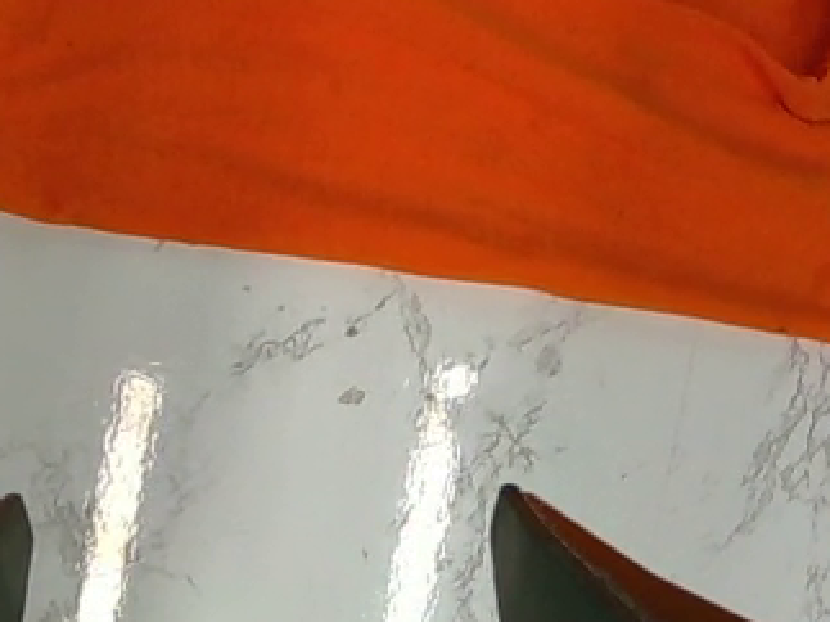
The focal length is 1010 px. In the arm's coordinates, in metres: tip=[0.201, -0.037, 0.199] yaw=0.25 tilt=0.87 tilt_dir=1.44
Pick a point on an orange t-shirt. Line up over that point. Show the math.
Orange t-shirt: at (620, 32)
Where the gripper would land: (17, 392)
Gap right in the picture ≈ 0.241 m
Gap up in the picture ≈ 0.136 m
Picture right, in the arm's axes = (cos(yaw), sin(yaw)) = (cos(0.25), sin(0.25)) = (0.969, 0.247)
Picture up, in the arm's axes = (-sin(yaw), cos(yaw)) = (-0.247, 0.969)
Move = gap right × picture right + gap up × picture up = 0.241 × (0.969, 0.247) + 0.136 × (-0.247, 0.969) = (0.200, 0.191) m
Goal = tip + move = (0.201, -0.037) + (0.200, 0.191) = (0.401, 0.154) m
Distance to move = √(0.200² + 0.191²) = 0.277 m
Lined up already (within 0.02 m)? 0.277 ≥ 0.02, so no
